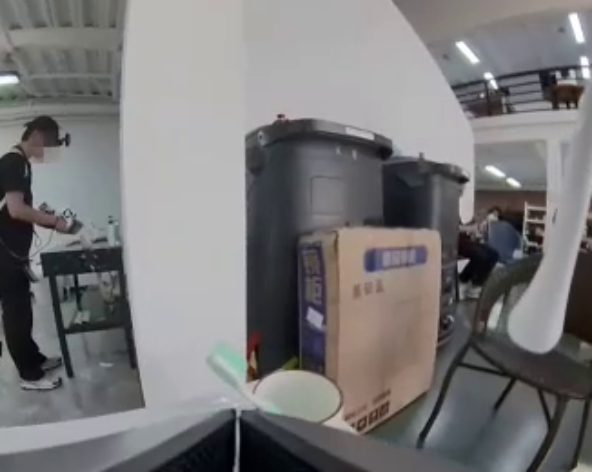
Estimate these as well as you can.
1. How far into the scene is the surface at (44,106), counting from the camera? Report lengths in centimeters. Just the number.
253.6
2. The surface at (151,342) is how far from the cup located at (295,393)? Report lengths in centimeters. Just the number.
37.0
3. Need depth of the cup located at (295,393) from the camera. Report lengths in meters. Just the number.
0.221
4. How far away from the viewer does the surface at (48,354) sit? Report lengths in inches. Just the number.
56.1
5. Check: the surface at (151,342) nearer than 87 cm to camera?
yes
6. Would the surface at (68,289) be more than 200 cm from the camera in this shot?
yes
